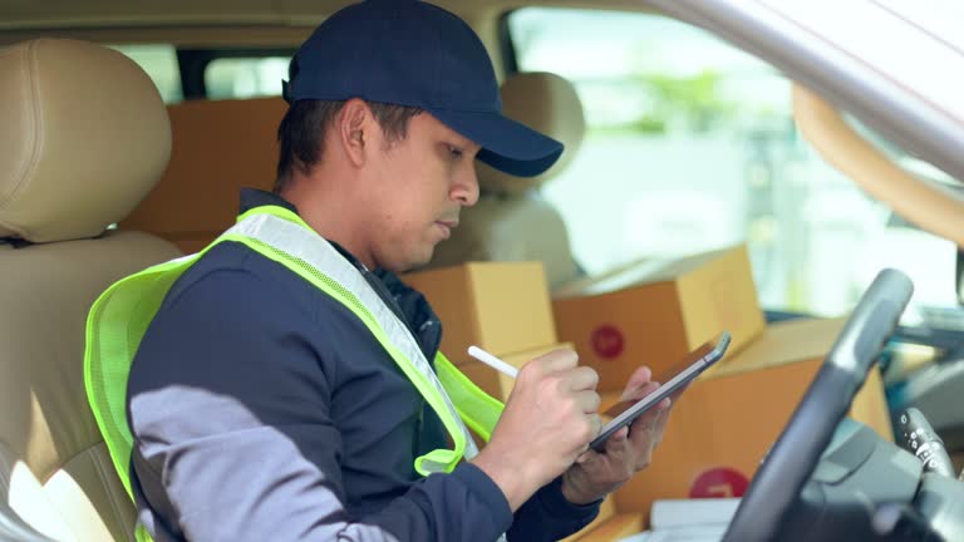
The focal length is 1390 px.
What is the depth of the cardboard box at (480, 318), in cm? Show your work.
Endpoints: (411, 286), (540, 263)
Actual size: about 25.1 cm
Size in the image = sqrt((540 - 411)^2 + (286 - 263)^2) = 131 px
Depth = focal length * actual size / size in the image = 1390 * 25.1 / 131 = 266.3 cm
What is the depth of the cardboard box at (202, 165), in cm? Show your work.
Endpoints: (250, 98), (187, 251)
Actual size: about 31.4 cm
Size in the image = sqrt((250 - 187)^2 + (251 - 98)^2) = 165 px
Depth = focal length * actual size / size in the image = 1390 * 31.4 / 165 = 264.5 cm
